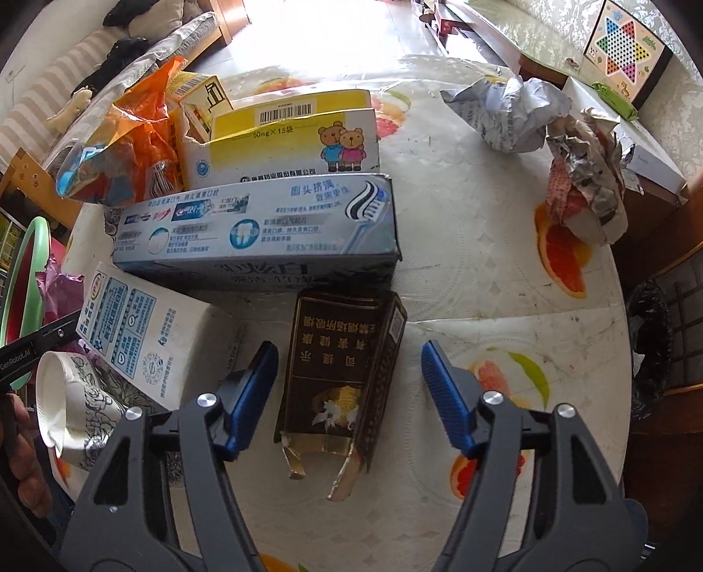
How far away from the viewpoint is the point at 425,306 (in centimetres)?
13.0

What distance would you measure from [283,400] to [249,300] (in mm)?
60

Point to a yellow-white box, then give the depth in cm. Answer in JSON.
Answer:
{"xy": [285, 141], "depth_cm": 13.4}

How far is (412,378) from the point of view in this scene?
118mm

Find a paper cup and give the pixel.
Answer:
(70, 401)

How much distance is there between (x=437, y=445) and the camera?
0.343 feet

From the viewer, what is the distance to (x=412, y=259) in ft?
0.459

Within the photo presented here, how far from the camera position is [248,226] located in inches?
3.94

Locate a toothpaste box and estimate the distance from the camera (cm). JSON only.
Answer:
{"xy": [255, 224], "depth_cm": 10.0}

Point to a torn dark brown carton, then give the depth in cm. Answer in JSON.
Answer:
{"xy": [343, 364], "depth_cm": 10.9}

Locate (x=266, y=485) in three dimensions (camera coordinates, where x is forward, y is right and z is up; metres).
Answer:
(0.102, -0.042, -0.107)

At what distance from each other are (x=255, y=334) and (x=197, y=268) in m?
0.047

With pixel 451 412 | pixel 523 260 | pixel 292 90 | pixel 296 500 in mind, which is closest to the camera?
pixel 451 412

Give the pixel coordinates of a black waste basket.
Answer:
(650, 347)

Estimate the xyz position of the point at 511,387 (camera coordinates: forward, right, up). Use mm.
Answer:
(109, 81, -56)

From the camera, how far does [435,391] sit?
9.7cm

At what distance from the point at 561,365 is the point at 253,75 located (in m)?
0.394

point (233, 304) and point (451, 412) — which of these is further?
point (233, 304)

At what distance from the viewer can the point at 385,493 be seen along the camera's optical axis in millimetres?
97

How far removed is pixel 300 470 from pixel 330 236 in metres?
0.093

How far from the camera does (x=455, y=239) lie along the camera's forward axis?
0.465 feet

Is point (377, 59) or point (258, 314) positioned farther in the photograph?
point (377, 59)
